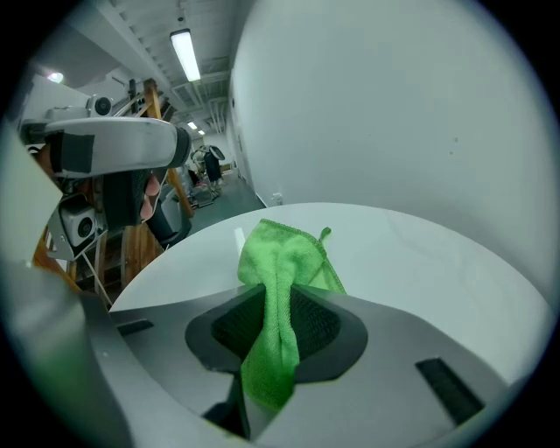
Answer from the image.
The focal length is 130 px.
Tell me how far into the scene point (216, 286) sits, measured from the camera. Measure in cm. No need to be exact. 14 centimetres.
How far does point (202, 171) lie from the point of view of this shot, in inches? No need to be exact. 107 inches.
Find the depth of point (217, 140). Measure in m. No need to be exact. 3.88 metres.
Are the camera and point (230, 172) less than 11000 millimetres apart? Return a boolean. True
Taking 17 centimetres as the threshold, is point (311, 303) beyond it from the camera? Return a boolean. False
